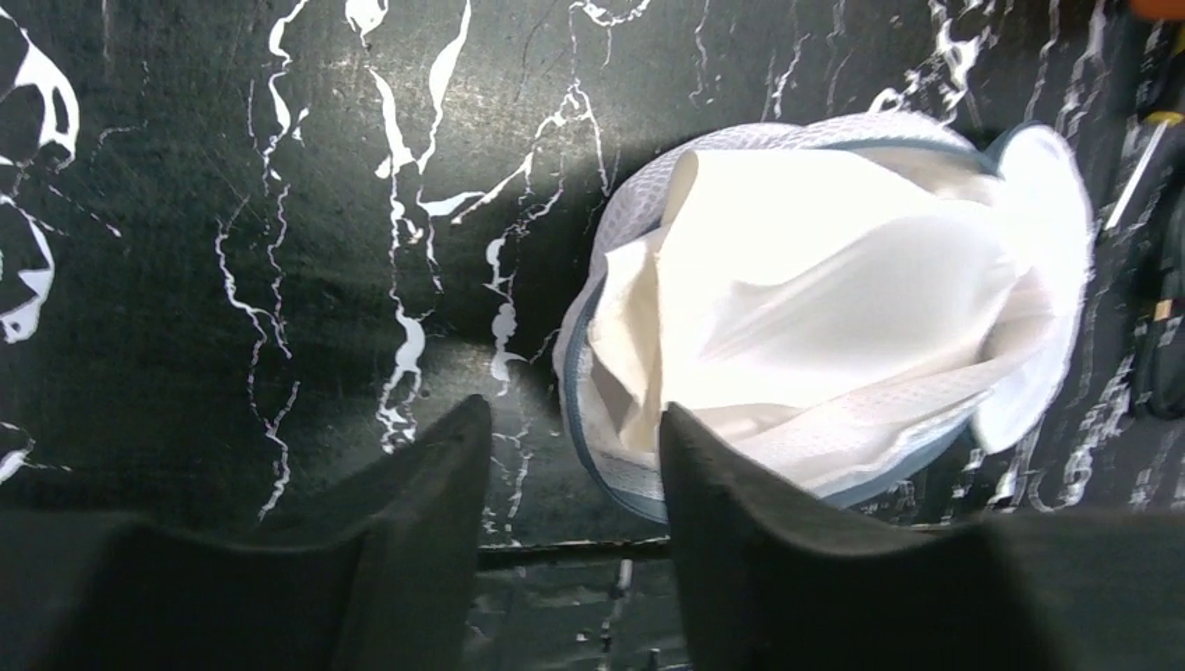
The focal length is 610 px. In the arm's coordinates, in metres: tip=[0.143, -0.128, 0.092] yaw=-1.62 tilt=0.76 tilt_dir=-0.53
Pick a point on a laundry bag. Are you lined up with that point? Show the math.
Laundry bag: at (829, 297)
Where the gripper would land if it went straight down: (572, 413)
Error right in the image ≈ 0.079 m
Error up in the image ≈ 0.025 m
Image right, in the arm's axes = (cos(yaw), sin(yaw)) = (cos(-1.62), sin(-1.62)) = (-0.049, -0.999)
Image up, in the arm's axes = (-sin(yaw), cos(yaw)) = (0.999, -0.049)
Move = error right × image right + error up × image up = 0.079 × (-0.049, -0.999) + 0.025 × (0.999, -0.049) = (0.021, -0.080) m
Goal = tip + move = (0.143, -0.128) + (0.021, -0.080) = (0.164, -0.208) m
Length of the move = √(0.021² + (-0.080)²) = 0.083 m
Lined up (within 0.02 m)? 0.083 ≥ 0.02, so no
